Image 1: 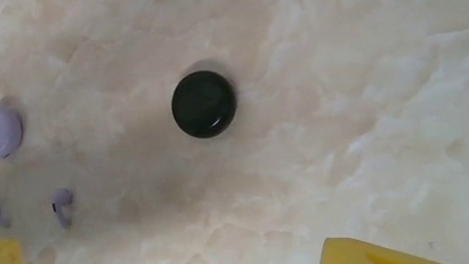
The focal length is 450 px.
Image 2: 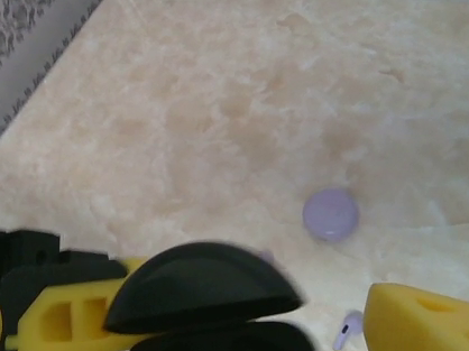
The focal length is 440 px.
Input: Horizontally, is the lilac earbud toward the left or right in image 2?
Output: right
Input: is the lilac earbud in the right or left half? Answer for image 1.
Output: left
